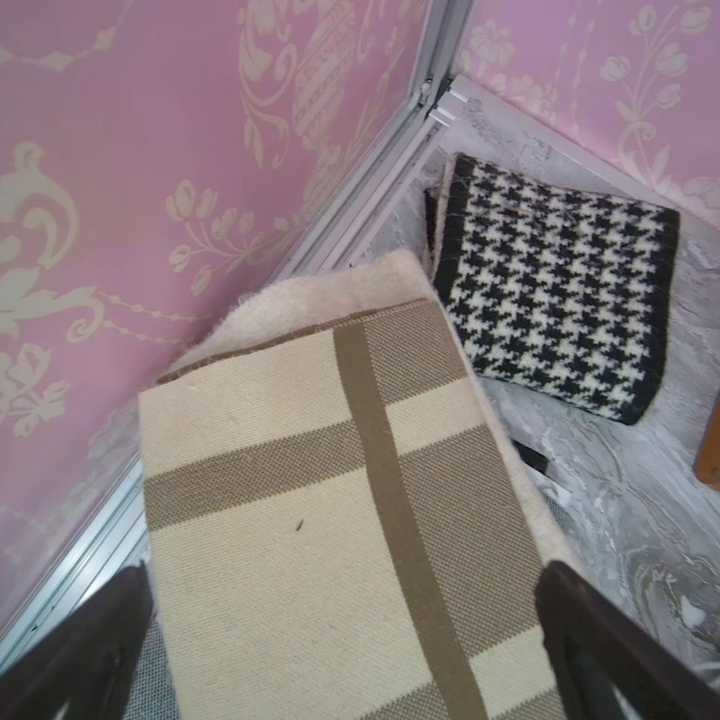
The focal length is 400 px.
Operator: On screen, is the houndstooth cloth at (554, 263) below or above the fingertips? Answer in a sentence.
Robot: In the picture, the houndstooth cloth at (554, 263) is above the fingertips.
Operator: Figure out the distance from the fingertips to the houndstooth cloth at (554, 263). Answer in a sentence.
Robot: The distance separating the houndstooth cloth at (554, 263) from the fingertips is 327 mm.
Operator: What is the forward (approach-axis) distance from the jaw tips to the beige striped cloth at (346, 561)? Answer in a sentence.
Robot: In the gripper's forward direction, the gap from the tips to the beige striped cloth at (346, 561) measures 103 mm.
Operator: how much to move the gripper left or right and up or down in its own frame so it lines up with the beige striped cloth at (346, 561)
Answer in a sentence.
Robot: To center the beige striped cloth at (346, 561) on the tool axis, the gripper moves 1 mm to the right and 127 mm down.
